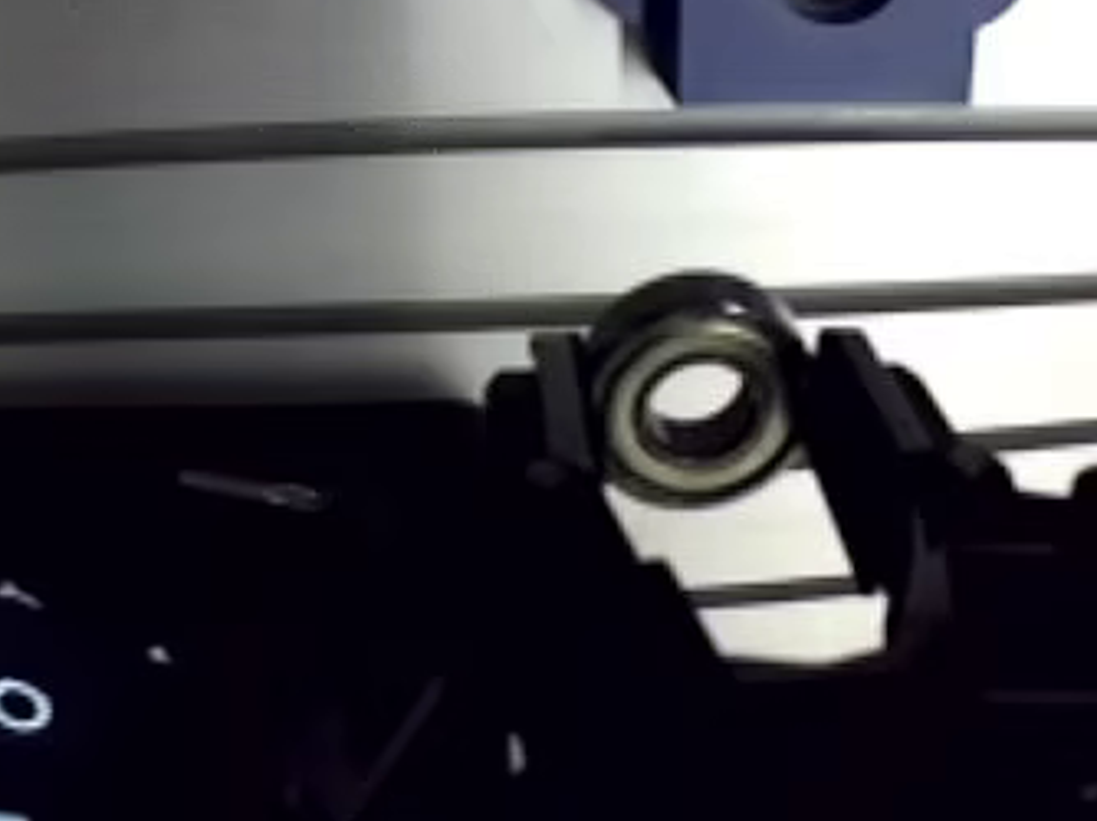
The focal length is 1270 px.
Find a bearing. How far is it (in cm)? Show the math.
Position in the image: (691, 313)
Opposite edges: (685, 273), (710, 505)
Span in the image = sqrt((710 - 685)^2 + (505 - 273)^2) = 233 px
Real span ≈ 3.5 cm
Depth = focal length * real span / span in the image = 1270 * 3.5 / 233 = 19.1 cm
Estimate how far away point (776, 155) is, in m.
0.319
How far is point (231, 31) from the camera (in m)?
0.302
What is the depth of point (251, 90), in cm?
30.7
